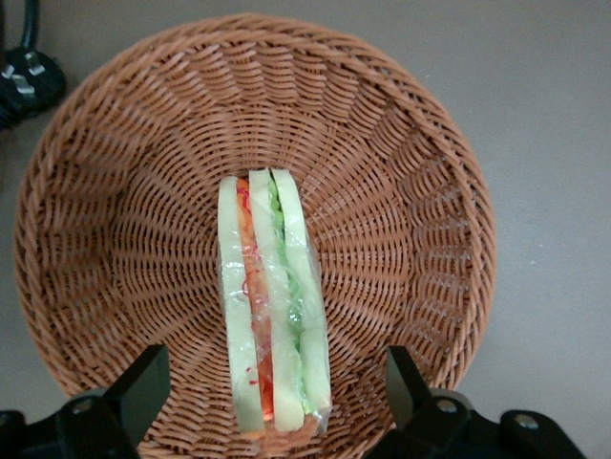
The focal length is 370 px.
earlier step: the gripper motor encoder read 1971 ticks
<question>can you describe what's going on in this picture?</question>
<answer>a sandwich in clear wrapping is lying in a round woven basket on a plain grey surface. two black gripper fingers reach in from the bottom corners, and there's a black plug with metal prongs at the upper left.</answer>
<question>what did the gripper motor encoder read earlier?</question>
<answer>the gripper motor encoder read 1971 ticks.</answer>
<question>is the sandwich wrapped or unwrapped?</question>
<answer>wrapped in clear plastic</answer>
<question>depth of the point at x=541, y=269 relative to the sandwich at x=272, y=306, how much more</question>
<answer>96 mm, approximately.</answer>
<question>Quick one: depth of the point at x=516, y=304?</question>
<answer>Depth: 286 mm.</answer>
